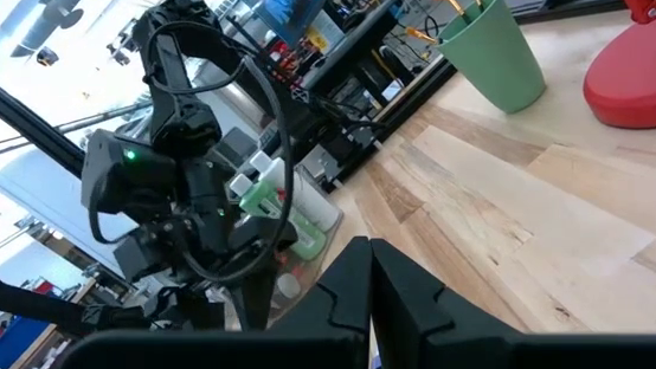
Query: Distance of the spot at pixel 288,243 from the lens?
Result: 35.5 cm.
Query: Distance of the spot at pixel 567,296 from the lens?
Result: 24.8 cm.
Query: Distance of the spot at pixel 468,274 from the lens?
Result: 32.9 cm.
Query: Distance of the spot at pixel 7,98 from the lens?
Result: 71.8 cm.
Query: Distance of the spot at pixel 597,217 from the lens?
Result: 27.5 cm.
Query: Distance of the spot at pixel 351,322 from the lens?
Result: 6.2 cm.
